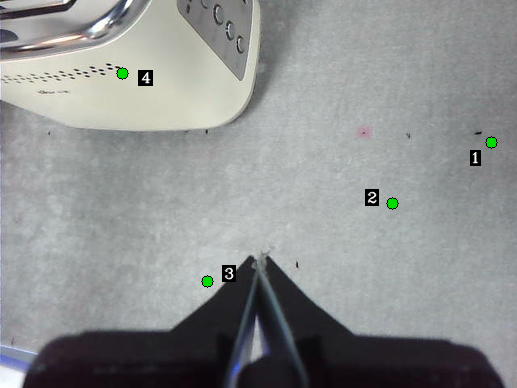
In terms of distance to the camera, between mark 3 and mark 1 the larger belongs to mark 3.
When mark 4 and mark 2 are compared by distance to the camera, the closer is mark 4.
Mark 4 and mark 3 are 205 mm apart.
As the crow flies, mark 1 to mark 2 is 91 mm.
